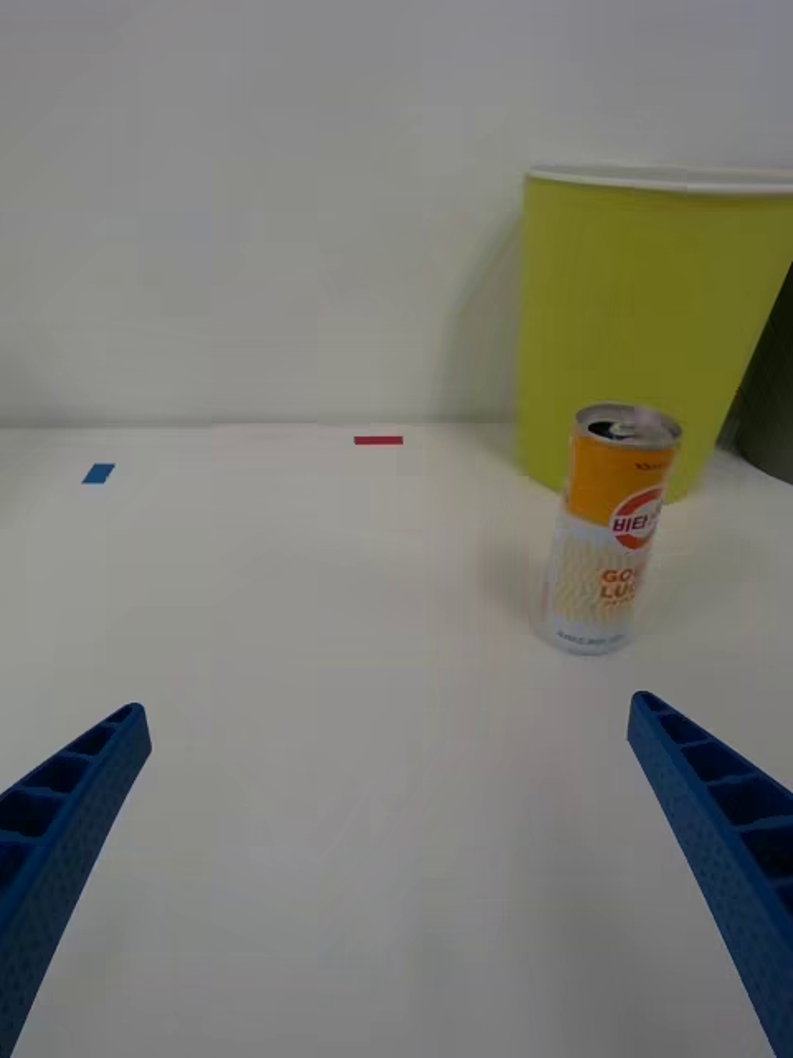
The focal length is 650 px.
With the gripper opened to 92mm, will the can near x=612, y=501 fit between the fingers? Return JSON.
=> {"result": true}
Give the true size of the can near x=612, y=501 along its longest axis. Measure in mm. Return JSON.
=> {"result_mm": 138}
distance from camera to the can near x=612, y=501? Measure in mm. Return JSON.
=> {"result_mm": 316}
